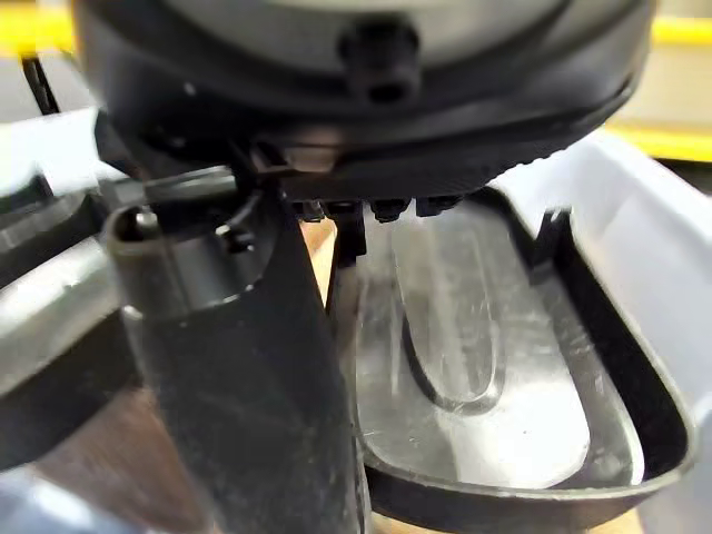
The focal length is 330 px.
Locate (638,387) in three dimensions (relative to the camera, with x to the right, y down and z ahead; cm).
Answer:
(8.2, 3.2, 9.7)

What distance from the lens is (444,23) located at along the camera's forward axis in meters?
0.04

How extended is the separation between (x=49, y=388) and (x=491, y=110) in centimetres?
11.3

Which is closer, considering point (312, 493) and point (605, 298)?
point (312, 493)

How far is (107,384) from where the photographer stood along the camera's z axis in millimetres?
93

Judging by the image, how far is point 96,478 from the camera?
113 millimetres

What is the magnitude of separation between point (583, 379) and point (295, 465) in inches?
4.24

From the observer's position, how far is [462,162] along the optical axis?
58 millimetres

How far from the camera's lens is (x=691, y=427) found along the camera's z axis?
89 millimetres

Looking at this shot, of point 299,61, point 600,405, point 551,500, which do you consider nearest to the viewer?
point 299,61

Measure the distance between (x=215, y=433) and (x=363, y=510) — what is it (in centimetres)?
4.7

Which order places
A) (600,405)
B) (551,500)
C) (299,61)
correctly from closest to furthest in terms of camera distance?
1. (299,61)
2. (551,500)
3. (600,405)

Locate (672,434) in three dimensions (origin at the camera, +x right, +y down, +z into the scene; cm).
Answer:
(7.8, 3.9, 8.2)

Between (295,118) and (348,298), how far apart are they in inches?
3.78

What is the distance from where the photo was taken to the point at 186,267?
46 millimetres

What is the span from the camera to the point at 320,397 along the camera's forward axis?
0.06 metres

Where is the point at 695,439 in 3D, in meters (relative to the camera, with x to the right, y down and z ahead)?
(0.081, 0.038, 0.078)

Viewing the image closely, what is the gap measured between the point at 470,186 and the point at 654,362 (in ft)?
0.26

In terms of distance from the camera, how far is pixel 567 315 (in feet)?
0.44

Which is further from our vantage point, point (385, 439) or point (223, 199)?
point (385, 439)

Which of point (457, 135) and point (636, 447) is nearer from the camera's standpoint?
point (457, 135)

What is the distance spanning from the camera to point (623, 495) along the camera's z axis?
6.9 centimetres

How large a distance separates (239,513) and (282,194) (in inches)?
2.16
